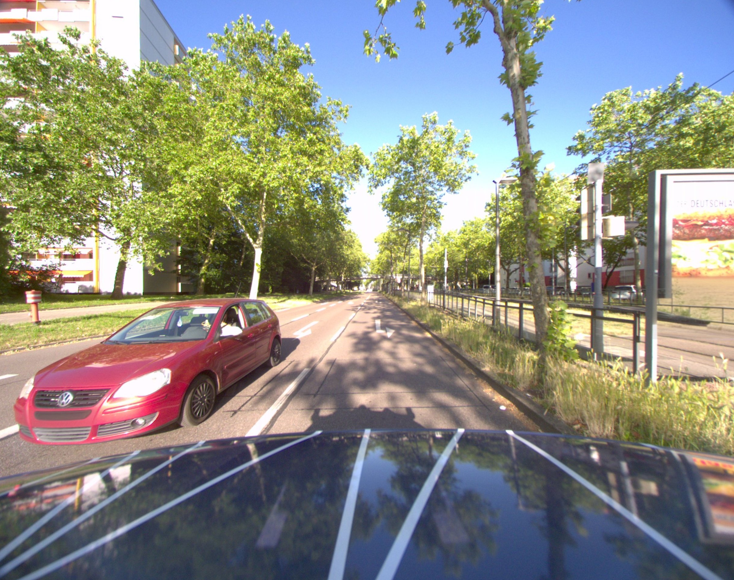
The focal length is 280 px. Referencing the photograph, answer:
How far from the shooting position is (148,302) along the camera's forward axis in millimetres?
20567

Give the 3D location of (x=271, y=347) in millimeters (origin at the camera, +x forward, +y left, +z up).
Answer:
(5631, 1963, -1172)

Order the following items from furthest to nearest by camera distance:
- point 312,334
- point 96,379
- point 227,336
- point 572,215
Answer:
1. point 572,215
2. point 312,334
3. point 227,336
4. point 96,379

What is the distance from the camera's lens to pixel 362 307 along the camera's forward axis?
2319 cm

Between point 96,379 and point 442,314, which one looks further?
point 442,314

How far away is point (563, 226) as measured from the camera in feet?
13.7

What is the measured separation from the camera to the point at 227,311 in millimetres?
4500

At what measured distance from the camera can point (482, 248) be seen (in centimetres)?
4261

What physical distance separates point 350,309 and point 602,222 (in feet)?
59.9

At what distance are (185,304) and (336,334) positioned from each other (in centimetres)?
1593

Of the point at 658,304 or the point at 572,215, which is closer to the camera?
the point at 658,304

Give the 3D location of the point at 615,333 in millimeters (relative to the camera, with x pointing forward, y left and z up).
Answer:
(3770, -3389, -590)

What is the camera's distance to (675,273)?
3.10m

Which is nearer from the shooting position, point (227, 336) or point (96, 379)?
point (96, 379)

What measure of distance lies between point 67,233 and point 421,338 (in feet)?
59.6

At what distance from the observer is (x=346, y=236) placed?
39.1 metres

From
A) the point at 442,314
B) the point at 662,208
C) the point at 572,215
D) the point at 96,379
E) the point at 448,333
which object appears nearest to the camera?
the point at 96,379

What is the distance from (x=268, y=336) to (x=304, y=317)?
1154 centimetres

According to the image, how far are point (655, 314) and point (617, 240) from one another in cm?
287

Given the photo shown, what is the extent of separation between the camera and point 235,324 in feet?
15.2

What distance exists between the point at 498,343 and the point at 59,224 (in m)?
20.6

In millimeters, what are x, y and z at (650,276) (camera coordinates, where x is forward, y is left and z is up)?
(3297, -3381, 161)

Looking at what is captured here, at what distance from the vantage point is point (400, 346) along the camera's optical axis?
7.78m
